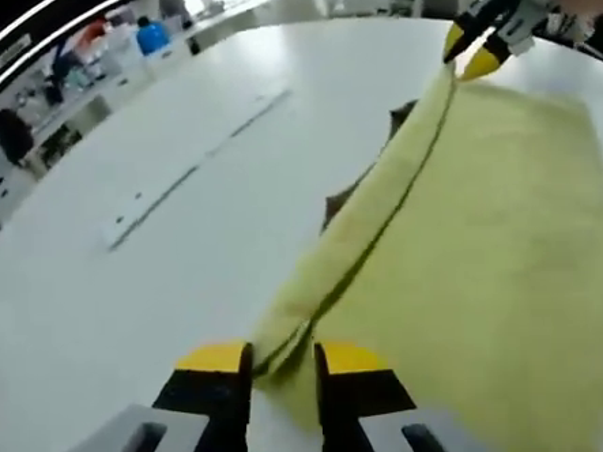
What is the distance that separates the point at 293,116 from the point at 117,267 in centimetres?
24.1

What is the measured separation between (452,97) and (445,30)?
1.097ft

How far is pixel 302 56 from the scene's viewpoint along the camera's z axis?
45.5 centimetres

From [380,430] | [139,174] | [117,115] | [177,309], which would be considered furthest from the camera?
[117,115]

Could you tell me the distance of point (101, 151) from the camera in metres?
0.47

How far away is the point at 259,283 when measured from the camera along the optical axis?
178 mm

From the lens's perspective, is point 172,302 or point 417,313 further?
point 172,302

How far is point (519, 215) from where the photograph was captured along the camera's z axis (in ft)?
0.48

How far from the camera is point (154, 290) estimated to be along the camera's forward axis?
197 millimetres

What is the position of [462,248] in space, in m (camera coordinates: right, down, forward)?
(0.091, 0.013, 0.146)

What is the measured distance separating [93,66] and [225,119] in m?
5.31

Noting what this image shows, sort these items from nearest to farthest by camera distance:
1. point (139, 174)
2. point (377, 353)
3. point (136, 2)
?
point (377, 353) < point (139, 174) < point (136, 2)

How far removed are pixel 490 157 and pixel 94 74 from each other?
549.7 cm

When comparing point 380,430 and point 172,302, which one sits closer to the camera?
point 380,430

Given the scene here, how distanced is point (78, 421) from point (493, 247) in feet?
1.02

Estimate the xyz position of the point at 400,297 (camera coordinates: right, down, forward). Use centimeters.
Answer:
(5.1, 3.7, 14.0)

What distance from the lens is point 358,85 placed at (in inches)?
12.57

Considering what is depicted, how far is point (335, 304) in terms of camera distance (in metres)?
0.15

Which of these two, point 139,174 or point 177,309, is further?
point 139,174

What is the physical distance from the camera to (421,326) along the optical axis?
127 millimetres

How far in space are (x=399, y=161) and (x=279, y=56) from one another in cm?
42.1

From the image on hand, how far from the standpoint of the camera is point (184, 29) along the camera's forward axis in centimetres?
256.8

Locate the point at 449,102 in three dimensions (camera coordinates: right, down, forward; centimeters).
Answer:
(14.8, -11.9, 24.0)
